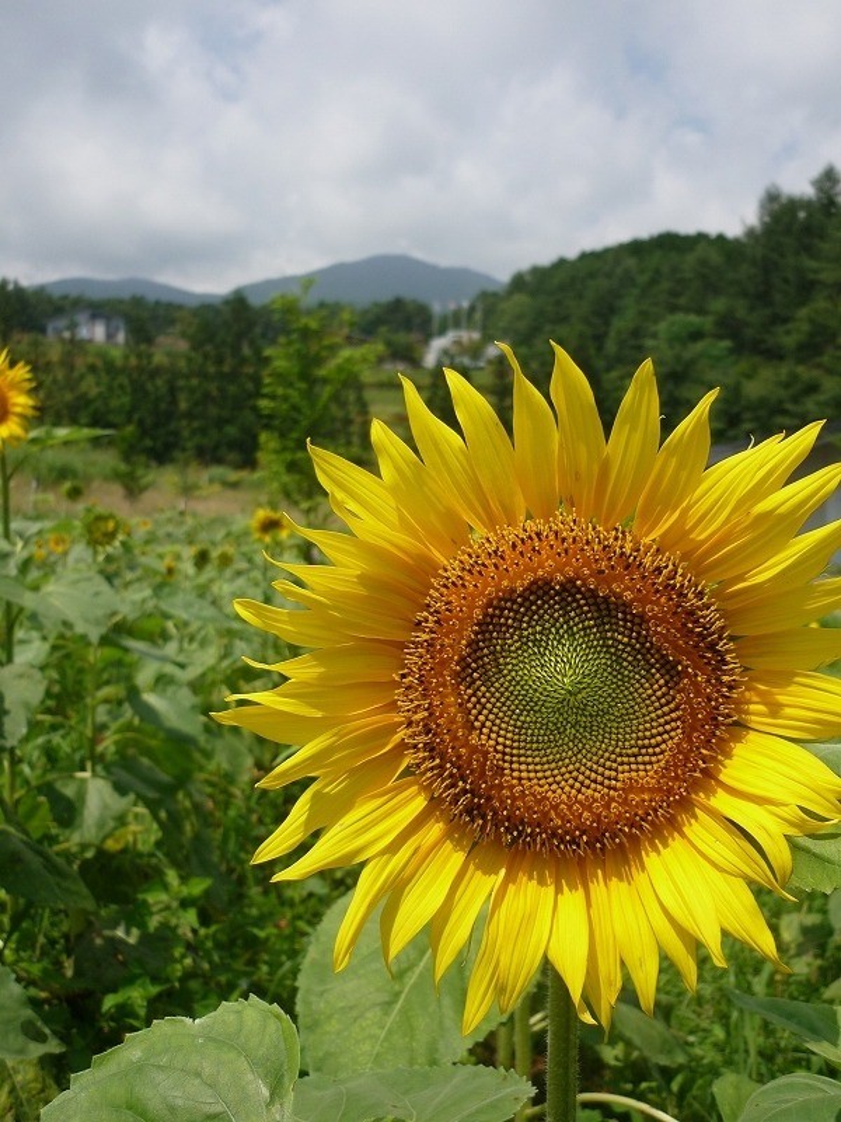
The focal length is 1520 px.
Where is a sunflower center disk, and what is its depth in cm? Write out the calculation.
Pixel: (566, 687)
Endpoints: (415, 769), (712, 603)
Apparent span = √((712 - 415)² + (769 - 603)²) = 340 px
Physical span ≈ 12.4 cm
Distance from the camera = focal length × physical span / apparent span = 1520 × 12.4 / 340 = 55.4 cm
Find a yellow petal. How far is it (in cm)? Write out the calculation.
Pixel: (534, 443)
Endpoints: (509, 347), (547, 519)
Apparent span = √((547 - 509)² + (519 - 347)²) = 176 px
Physical span ≈ 6.4 cm
Distance from the camera = focal length × physical span / apparent span = 1520 × 6.4 / 176 = 55.3 cm
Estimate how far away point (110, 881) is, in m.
0.660
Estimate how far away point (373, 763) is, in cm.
55.8
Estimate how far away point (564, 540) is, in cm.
55.6
